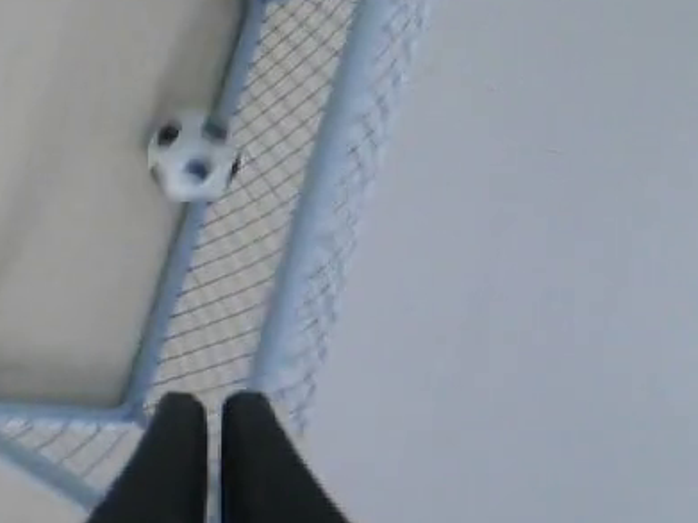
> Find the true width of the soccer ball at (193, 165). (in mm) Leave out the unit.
33
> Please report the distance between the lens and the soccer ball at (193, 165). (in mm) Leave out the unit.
343
